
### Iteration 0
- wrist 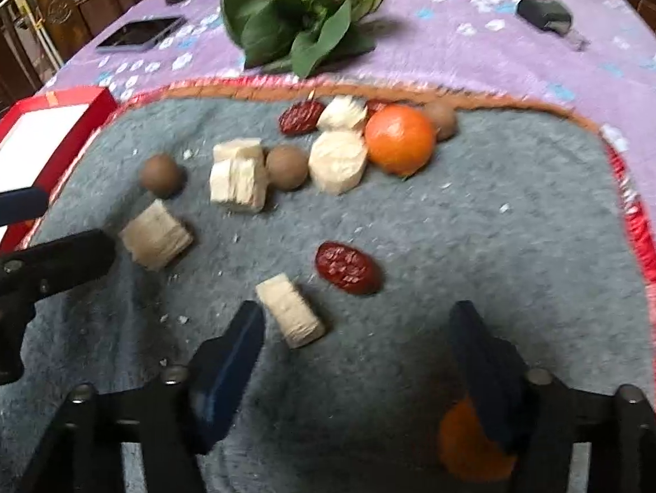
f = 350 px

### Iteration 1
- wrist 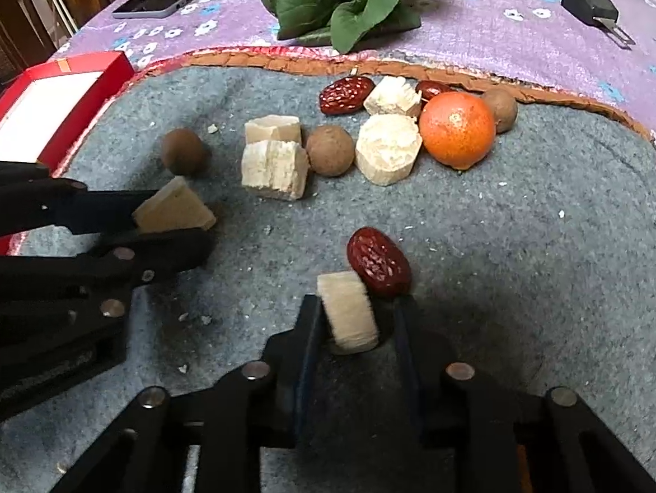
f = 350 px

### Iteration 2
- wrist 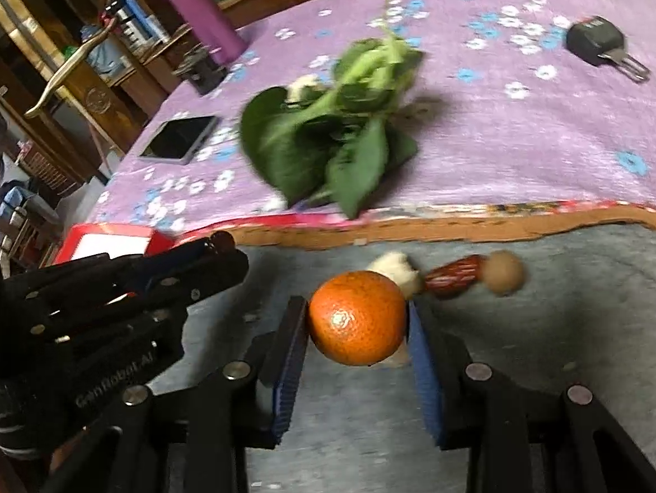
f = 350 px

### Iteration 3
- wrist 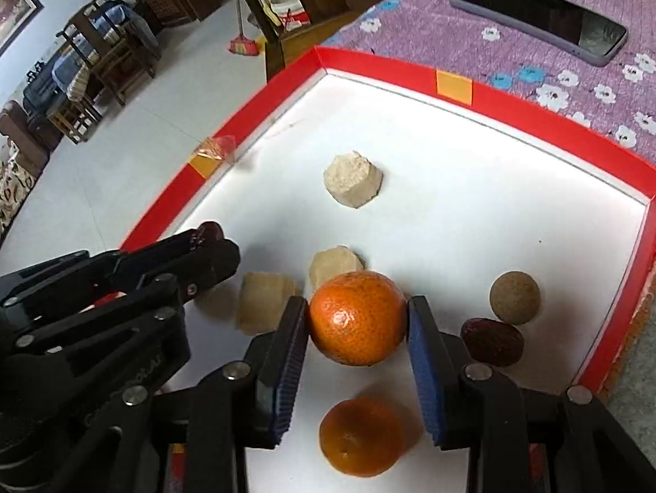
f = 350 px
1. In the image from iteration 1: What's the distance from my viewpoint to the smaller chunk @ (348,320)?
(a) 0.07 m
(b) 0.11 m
b
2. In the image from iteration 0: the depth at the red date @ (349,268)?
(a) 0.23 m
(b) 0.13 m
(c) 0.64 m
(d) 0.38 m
b
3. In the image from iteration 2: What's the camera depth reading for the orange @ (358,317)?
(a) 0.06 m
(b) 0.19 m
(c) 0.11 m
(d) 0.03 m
c
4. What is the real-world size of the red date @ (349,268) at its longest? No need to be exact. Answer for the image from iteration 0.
0.03 m.
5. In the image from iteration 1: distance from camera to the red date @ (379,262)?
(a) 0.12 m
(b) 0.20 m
a
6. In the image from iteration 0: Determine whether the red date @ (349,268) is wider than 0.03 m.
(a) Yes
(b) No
b
